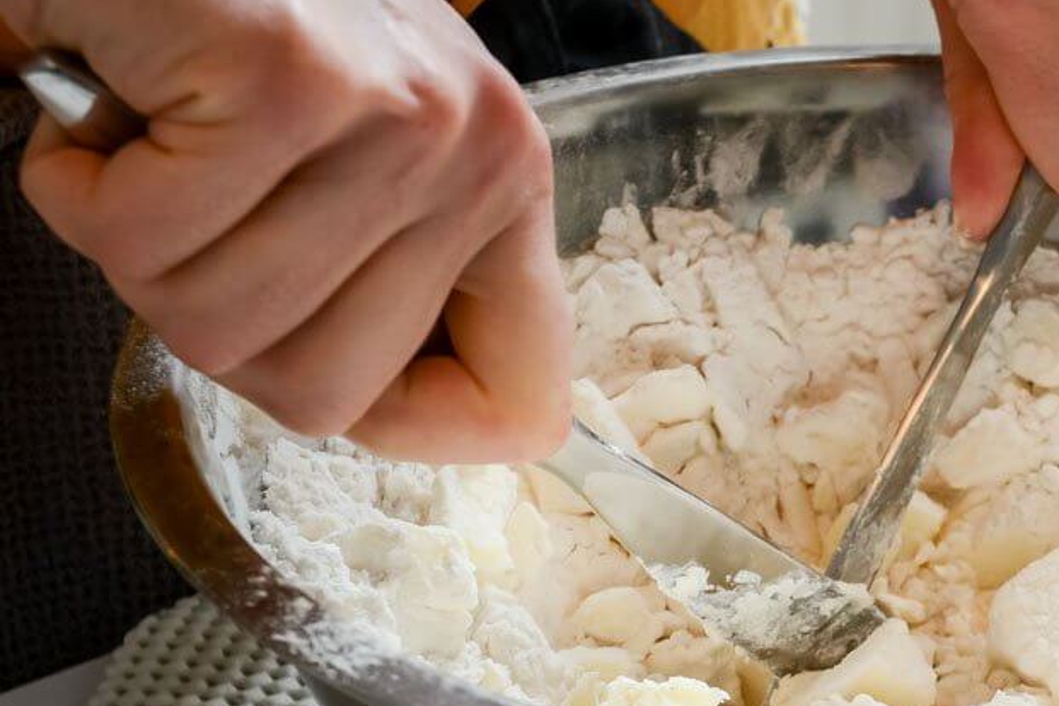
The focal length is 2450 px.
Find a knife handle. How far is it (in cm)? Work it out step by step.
Pixel: (81, 101)
Edges: (29, 58), (130, 140)
Span in the image = √((130 - 29)² + (140 - 58)²) = 130 px
True span ≈ 2.2 cm
Distance from the camera = focal length · true span / span in the image = 2450 · 2.2 / 130 = 41.5 cm
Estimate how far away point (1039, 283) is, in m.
0.638
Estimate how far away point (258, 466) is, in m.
0.539
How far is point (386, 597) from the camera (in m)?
0.521
